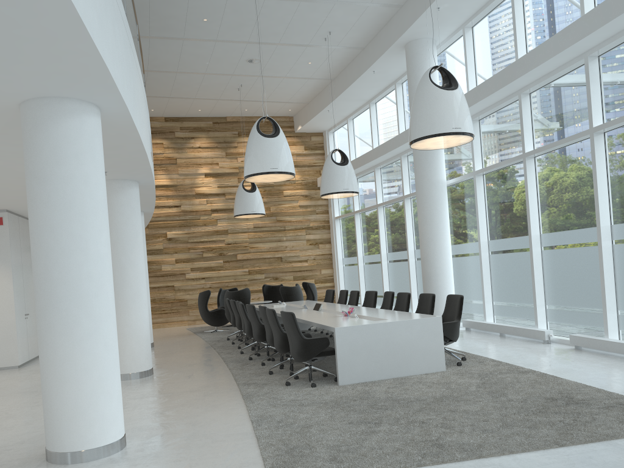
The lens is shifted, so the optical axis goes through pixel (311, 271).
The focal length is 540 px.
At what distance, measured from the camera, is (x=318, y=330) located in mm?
13023

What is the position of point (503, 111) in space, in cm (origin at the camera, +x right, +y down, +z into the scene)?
(354, -295, 999)

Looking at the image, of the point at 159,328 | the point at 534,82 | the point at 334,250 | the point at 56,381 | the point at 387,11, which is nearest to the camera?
the point at 56,381

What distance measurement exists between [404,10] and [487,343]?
6823 mm

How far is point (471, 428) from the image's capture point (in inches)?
184

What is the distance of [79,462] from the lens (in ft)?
15.0

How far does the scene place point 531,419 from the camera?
15.7ft

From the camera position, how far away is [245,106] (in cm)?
1683

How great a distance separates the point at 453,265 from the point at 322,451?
8.53 m

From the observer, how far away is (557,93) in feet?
28.2

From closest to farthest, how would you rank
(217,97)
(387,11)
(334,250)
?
(387,11) < (217,97) < (334,250)

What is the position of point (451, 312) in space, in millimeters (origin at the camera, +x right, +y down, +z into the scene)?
(2009, 596, 7761)

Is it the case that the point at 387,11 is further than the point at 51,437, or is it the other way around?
the point at 387,11

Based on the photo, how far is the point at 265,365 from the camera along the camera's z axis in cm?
860

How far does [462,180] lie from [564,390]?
6.48 m

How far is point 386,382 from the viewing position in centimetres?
675

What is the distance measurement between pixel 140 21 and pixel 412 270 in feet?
27.4

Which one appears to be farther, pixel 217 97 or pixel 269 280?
pixel 269 280

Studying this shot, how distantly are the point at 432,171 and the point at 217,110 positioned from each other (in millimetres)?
8425

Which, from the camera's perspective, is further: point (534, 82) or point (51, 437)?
point (534, 82)

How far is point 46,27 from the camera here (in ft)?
11.0

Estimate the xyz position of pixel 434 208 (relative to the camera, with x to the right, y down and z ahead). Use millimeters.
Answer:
(2575, -1328, 11331)

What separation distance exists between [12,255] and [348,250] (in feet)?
33.2
